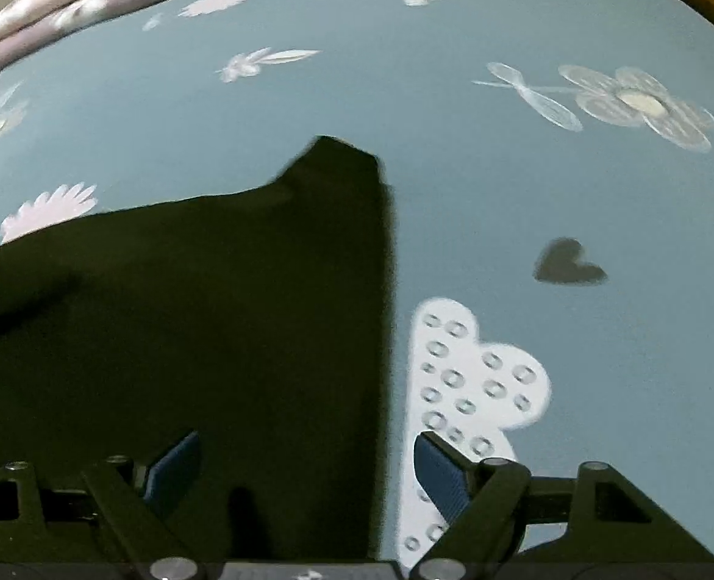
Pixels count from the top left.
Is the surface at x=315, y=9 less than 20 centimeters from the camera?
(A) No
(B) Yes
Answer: (A) No
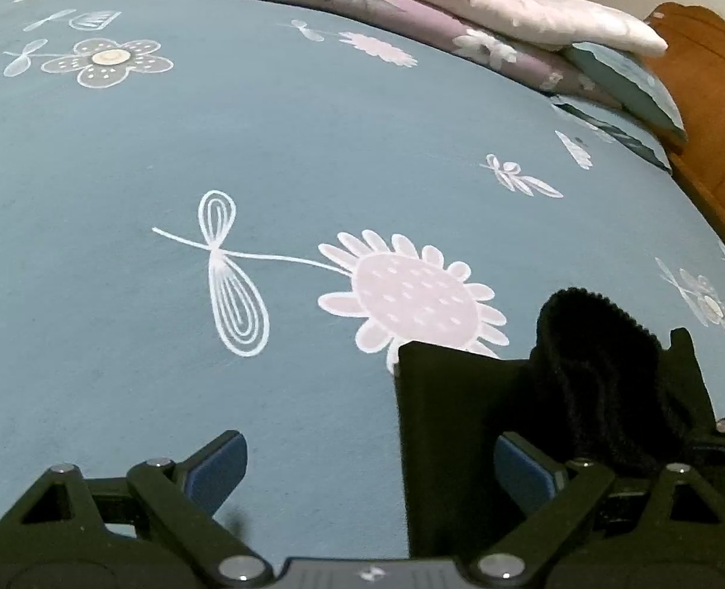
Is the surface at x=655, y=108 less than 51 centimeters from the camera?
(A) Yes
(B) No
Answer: (B) No
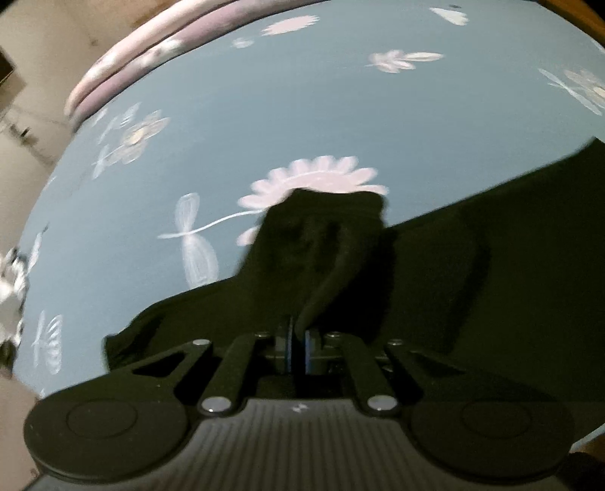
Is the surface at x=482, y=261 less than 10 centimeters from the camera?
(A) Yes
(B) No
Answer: (B) No
